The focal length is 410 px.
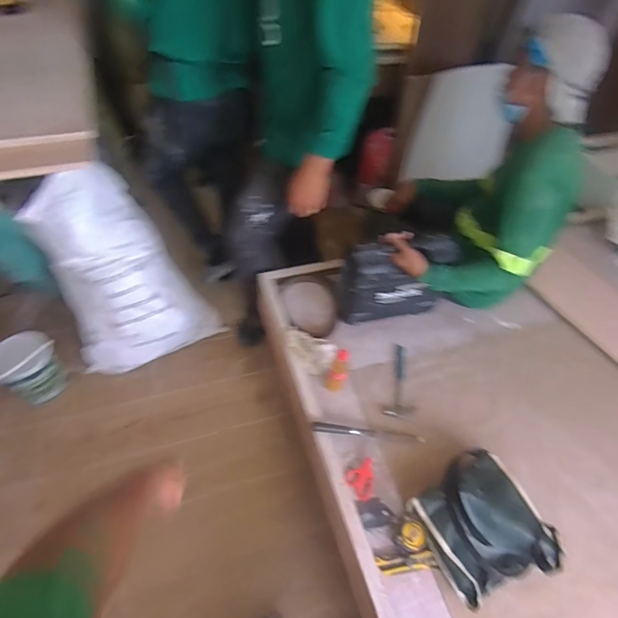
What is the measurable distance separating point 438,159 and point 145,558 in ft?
6.509

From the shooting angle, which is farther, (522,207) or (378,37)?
(378,37)

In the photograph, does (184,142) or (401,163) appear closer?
(184,142)

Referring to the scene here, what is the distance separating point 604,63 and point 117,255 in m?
1.437

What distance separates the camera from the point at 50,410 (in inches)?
55.76

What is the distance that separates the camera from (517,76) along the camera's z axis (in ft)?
3.500

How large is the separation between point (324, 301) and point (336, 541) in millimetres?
717

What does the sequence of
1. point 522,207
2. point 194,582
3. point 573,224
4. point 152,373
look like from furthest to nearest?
point 573,224 > point 152,373 > point 194,582 > point 522,207

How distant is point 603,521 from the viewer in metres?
1.039

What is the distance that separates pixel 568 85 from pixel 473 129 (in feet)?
2.891

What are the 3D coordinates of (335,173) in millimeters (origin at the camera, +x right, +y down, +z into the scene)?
(130, -657, 1978)

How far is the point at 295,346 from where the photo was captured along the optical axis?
3.988 ft

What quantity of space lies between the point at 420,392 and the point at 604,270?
976 millimetres

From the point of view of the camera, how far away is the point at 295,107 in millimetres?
1018

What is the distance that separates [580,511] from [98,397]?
1538mm

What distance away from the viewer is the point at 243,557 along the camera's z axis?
4.031 ft

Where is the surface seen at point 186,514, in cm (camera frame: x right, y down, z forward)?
(-40.7, 68.1, 135.0)

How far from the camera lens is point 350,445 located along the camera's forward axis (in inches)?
43.22

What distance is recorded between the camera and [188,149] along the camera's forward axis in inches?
54.27

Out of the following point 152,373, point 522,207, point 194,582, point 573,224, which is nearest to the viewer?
point 522,207

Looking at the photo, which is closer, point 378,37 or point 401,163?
point 378,37

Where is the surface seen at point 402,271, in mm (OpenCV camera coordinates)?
(267, -108, 1161)

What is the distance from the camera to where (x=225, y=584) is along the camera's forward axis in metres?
1.184
